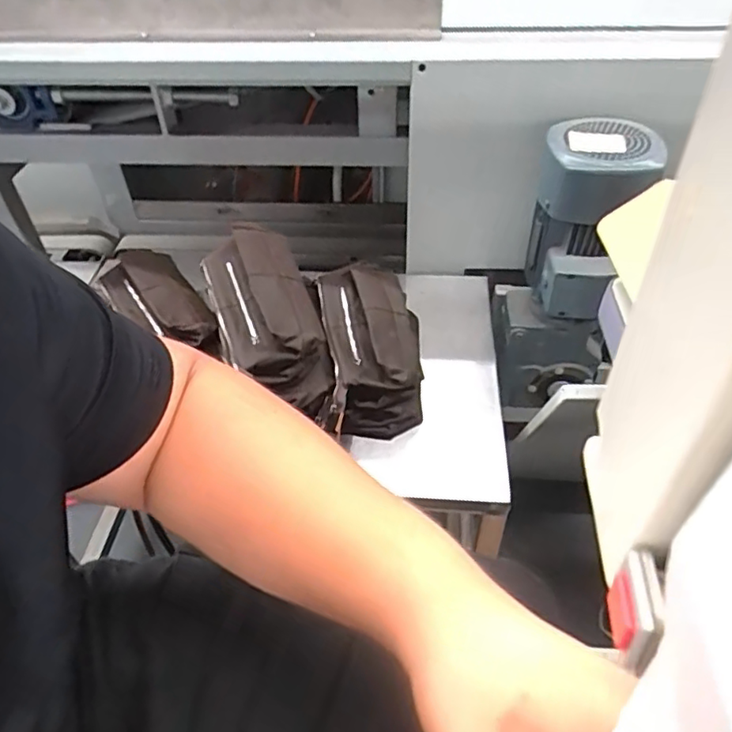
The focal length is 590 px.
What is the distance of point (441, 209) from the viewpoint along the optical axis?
3.638ft

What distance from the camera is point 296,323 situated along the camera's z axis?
774 mm

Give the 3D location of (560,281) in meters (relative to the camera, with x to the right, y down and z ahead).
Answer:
(0.277, -0.121, 0.851)

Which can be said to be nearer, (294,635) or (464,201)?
(294,635)

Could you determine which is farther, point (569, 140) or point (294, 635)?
point (569, 140)

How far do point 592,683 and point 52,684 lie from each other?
0.261 m

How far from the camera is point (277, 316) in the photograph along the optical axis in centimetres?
78.2

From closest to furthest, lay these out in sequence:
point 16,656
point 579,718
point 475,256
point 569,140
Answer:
point 579,718 < point 16,656 < point 569,140 < point 475,256

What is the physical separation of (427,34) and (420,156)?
199 mm

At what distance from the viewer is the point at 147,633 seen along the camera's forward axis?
0.407 m

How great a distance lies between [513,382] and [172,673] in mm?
827

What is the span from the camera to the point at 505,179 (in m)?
0.988

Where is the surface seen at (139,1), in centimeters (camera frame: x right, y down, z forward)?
(-34.3, -55.3, 90.1)

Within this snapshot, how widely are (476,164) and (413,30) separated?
24.4cm

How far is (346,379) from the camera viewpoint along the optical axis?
2.592 feet

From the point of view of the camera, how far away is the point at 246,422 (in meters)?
0.356

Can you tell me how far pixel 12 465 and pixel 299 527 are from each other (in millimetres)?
133

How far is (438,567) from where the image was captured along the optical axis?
0.270 meters

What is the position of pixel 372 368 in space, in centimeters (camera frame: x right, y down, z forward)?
(0.9, 0.4, 79.5)

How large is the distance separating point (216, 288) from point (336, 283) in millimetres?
184

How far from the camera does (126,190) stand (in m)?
1.601

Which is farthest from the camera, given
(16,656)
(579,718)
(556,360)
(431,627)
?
(556,360)

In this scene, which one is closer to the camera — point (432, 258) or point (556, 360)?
point (556, 360)
